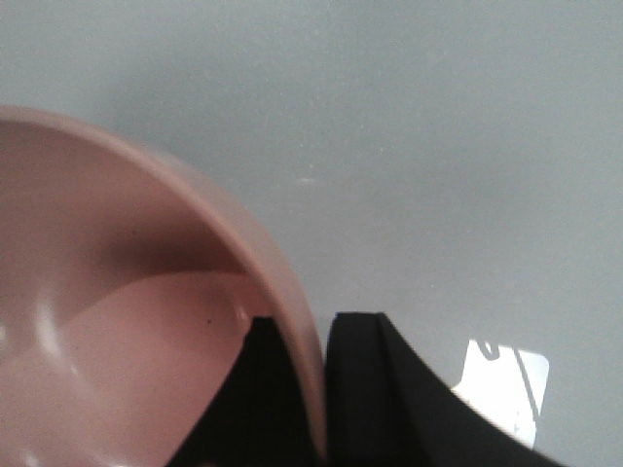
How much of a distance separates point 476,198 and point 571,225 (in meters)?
0.042

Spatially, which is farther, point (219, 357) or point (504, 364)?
point (504, 364)

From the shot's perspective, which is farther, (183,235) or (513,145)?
(513,145)

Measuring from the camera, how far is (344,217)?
228mm

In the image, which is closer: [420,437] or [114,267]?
[420,437]

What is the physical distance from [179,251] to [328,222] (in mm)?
86

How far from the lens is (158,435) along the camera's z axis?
0.154 m

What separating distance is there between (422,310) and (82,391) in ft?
0.474

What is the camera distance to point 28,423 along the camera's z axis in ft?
0.489

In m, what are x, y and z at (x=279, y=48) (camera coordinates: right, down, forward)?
(-0.014, -0.087, 0.239)

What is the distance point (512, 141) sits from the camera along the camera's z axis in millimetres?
218

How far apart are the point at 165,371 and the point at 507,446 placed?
120mm

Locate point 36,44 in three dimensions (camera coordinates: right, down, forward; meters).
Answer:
(-0.153, -0.101, 0.273)

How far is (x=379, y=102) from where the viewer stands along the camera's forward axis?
227 millimetres

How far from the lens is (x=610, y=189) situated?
0.690 feet

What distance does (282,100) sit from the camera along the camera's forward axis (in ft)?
0.777

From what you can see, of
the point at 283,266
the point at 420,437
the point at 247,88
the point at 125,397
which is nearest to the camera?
the point at 420,437

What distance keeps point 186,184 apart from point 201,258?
5.1cm

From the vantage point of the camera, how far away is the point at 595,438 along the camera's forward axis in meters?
0.213

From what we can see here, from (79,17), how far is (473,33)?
209mm

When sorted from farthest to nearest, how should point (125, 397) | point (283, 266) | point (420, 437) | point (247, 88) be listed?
point (247, 88)
point (283, 266)
point (125, 397)
point (420, 437)

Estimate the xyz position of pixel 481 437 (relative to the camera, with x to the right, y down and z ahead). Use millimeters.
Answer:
(25, 31, 69)

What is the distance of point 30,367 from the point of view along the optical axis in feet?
0.509
